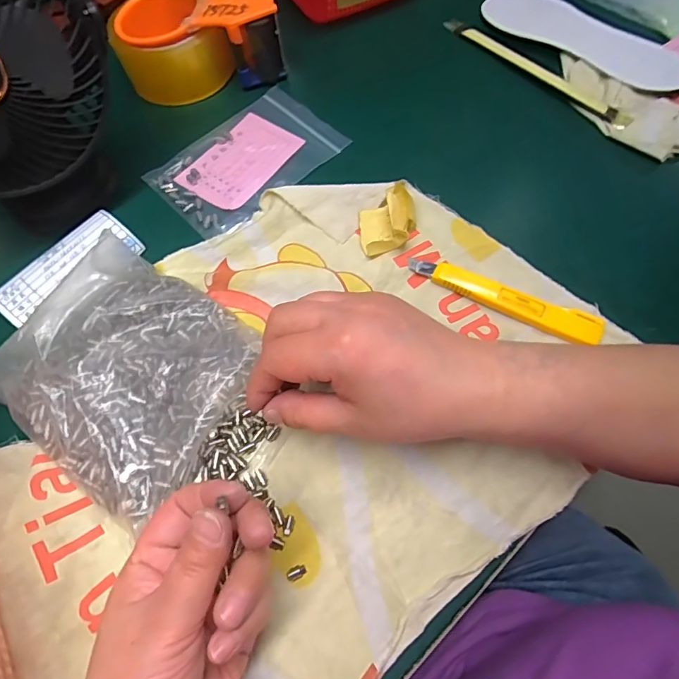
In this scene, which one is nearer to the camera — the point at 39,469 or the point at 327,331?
the point at 327,331

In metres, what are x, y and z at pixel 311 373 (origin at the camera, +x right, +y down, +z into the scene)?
(-0.013, 0.016, 0.209)

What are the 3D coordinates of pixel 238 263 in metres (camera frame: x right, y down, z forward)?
(-0.076, -0.057, 0.331)

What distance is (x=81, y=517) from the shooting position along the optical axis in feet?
0.851

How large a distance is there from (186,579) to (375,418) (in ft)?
0.341

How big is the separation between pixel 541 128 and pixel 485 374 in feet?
1.095

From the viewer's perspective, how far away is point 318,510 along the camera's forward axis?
259mm

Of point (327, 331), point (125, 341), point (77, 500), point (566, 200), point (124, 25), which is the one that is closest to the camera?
point (327, 331)

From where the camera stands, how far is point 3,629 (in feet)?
0.750

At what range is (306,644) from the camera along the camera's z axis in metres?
0.232

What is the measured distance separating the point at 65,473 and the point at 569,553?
432mm

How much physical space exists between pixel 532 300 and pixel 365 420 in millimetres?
158

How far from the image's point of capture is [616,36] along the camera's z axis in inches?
15.79

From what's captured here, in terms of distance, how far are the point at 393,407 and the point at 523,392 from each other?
0.063 m

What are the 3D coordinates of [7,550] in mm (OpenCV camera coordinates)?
(-184, 117, 247)

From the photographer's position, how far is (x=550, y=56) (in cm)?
42.1

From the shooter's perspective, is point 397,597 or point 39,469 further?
point 39,469

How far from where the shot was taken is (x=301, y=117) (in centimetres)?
39.5

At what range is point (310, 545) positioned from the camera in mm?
251

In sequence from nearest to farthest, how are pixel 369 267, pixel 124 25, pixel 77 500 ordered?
pixel 77 500, pixel 369 267, pixel 124 25

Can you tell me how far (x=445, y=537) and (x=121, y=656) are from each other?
16.2 centimetres

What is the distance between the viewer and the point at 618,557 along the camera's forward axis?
433 mm

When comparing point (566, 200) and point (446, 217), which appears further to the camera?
point (566, 200)
